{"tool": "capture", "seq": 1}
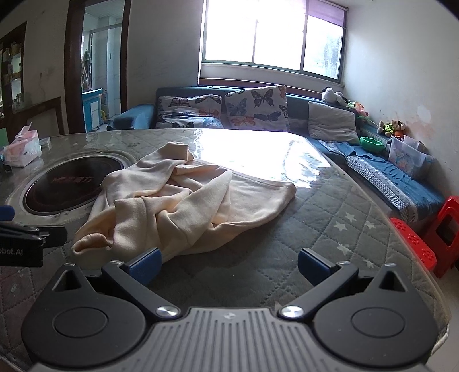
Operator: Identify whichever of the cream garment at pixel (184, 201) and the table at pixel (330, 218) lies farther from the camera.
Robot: Comparing the cream garment at pixel (184, 201) with the table at pixel (330, 218), the object at greater depth is the table.
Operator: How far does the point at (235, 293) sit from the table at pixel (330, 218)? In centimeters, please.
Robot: The direct distance between the table at pixel (330, 218) and the point at (235, 293) works out to 20.0 cm.
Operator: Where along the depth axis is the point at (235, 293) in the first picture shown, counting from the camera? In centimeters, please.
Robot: The camera's distance to the point at (235, 293) in the first picture shown comes out to 19.2 cm.
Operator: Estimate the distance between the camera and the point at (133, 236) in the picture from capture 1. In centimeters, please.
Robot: The camera sees the point at (133, 236) in the picture from capture 1 at a depth of 18.7 cm.
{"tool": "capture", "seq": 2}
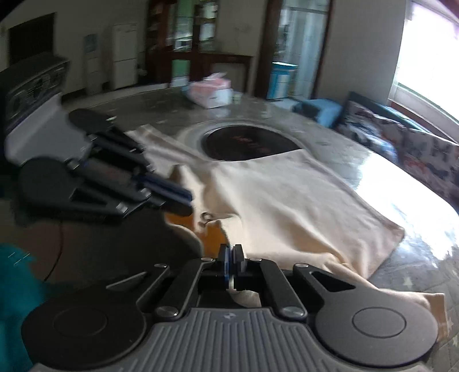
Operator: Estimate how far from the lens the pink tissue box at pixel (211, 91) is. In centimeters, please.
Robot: The pink tissue box at pixel (211, 91) has a depth from the camera of 60.0 cm.
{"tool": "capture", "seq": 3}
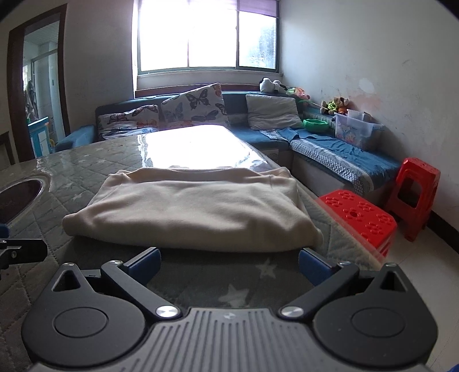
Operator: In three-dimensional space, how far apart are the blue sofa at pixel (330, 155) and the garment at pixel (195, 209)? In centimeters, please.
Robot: The blue sofa at pixel (330, 155) and the garment at pixel (195, 209) sit about 144.2 cm from each other.
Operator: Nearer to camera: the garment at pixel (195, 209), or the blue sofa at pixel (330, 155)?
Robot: Comparing the garment at pixel (195, 209) and the blue sofa at pixel (330, 155), the smaller distance from the camera belongs to the garment.
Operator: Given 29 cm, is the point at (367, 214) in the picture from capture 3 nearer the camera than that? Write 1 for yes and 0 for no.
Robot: 0
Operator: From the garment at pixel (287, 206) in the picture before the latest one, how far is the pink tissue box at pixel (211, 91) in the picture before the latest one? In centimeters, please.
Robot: The 3D distance between the garment at pixel (287, 206) in the picture before the latest one and the pink tissue box at pixel (211, 91) in the picture before the latest one comes to 47.2 cm.
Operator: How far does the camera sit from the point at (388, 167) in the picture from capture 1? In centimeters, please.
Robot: Relative to the camera, the point at (388, 167) in the picture from capture 1 sits at a depth of 144.7 cm.
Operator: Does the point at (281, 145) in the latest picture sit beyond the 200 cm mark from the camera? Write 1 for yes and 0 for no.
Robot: 0
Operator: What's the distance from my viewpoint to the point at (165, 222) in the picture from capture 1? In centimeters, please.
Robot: The point at (165, 222) in the picture from capture 1 sits 20.4 cm from the camera.
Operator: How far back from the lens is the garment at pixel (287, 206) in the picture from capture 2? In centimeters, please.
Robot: The estimated depth of the garment at pixel (287, 206) in the picture from capture 2 from the camera is 30.8 cm.
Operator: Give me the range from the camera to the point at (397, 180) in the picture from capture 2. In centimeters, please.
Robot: The point at (397, 180) in the picture from capture 2 is at a depth of 44.1 cm.
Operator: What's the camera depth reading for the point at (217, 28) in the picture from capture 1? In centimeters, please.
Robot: The z-distance from the camera to the point at (217, 28) in the picture from capture 1 is 219.3 cm.
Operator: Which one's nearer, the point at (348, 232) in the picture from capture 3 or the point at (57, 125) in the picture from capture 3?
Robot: Between the point at (348, 232) in the picture from capture 3 and the point at (57, 125) in the picture from capture 3, the lens is nearest to the point at (348, 232) in the picture from capture 3.
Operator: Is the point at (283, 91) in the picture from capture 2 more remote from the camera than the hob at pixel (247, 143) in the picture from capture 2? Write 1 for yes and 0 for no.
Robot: 1
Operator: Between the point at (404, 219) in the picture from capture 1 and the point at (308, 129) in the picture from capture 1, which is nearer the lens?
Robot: Of the point at (404, 219) in the picture from capture 1 and the point at (308, 129) in the picture from capture 1, the one nearer the lens is the point at (404, 219) in the picture from capture 1.
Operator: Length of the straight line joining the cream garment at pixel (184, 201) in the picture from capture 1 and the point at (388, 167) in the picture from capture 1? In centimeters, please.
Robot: The distance from the cream garment at pixel (184, 201) in the picture from capture 1 to the point at (388, 167) in the picture from capture 1 is 187.6 cm.
